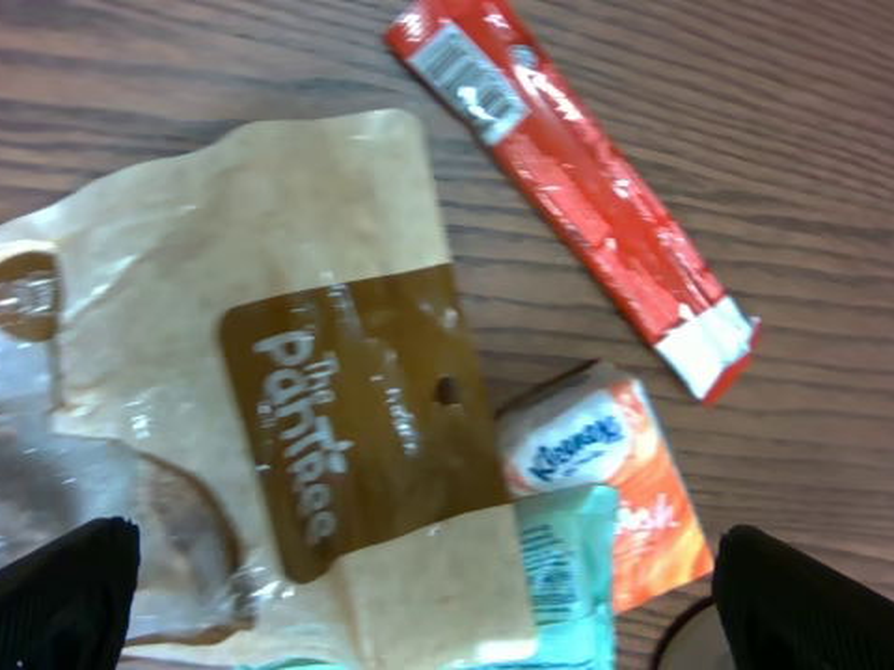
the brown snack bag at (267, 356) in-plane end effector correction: 39 millimetres to the left / 5 millimetres up
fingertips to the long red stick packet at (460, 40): 8 millimetres to the right / 76 millimetres up / 113 millimetres forward
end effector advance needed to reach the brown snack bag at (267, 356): 58 millimetres
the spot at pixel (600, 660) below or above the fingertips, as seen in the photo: below
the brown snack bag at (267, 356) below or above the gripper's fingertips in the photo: above
